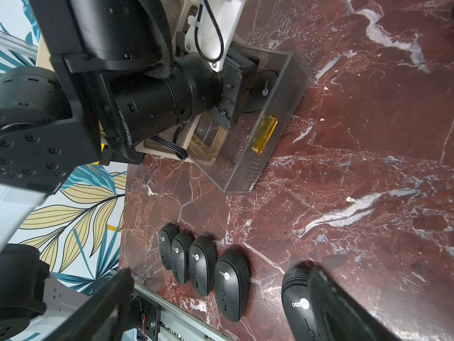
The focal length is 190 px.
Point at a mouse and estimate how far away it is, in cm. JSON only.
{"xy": [232, 282], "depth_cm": 29.4}
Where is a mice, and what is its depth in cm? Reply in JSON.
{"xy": [182, 241], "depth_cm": 40.3}
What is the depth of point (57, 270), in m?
0.654
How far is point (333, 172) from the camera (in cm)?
24.0
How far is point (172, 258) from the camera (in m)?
0.415
